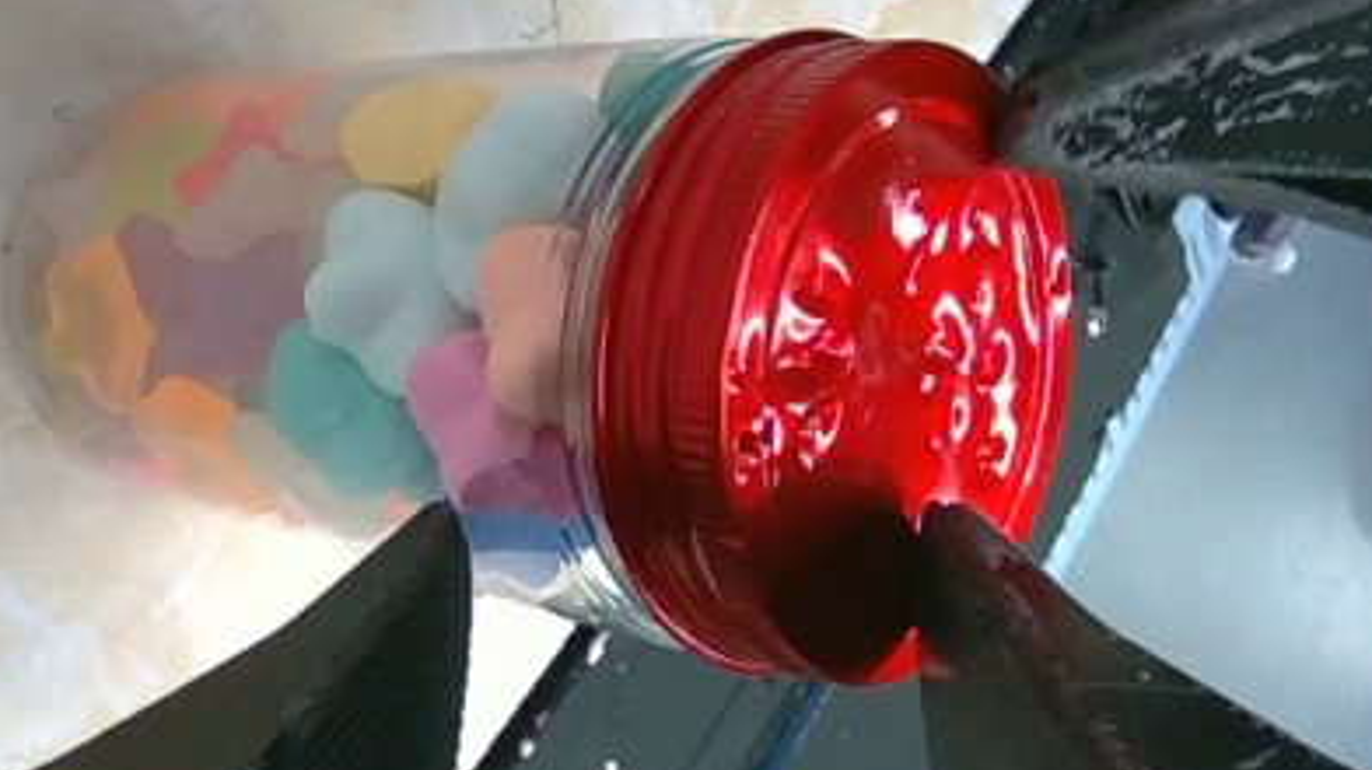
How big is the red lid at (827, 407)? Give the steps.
True span ≈ 5.8 cm
Edge pixels: (807, 674), (855, 39)
Span in pixels = √((855 − 807)² + (674 − 39)²) = 637 px
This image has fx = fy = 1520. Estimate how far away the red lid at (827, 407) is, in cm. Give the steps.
Depth = focal length × true span / span in pixels = 1520 × 5.8 / 637 = 13.8 cm
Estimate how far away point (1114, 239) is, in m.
0.43
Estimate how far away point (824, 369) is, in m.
0.14
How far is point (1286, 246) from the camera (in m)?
0.52
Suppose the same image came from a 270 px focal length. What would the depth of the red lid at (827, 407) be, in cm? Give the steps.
Depth = focal length × true span / span in pixels = 270 × 5.8 / 637 = 2.5 cm
